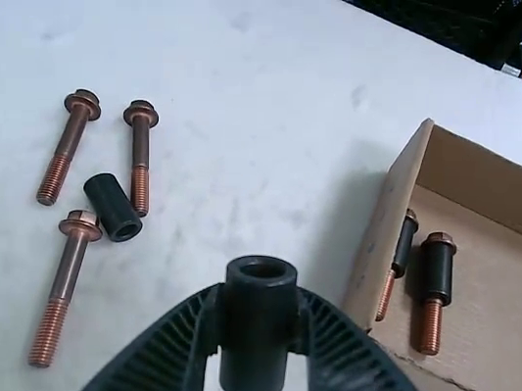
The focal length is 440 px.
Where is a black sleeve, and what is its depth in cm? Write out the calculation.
Position in the image: (257, 329)
Edges: (220, 328), (299, 329)
Apparent span = sqrt((299 - 220)^2 + (329 - 328)^2) = 79 px
Physical span: about 2.2 cm
Depth = focal length * physical span / apparent span = 440 * 2.2 / 79 = 12.3 cm
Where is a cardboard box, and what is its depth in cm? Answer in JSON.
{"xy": [382, 246], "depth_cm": 22.9}
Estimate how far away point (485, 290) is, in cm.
28.4
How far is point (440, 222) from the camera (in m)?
0.306
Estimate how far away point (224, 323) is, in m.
0.125
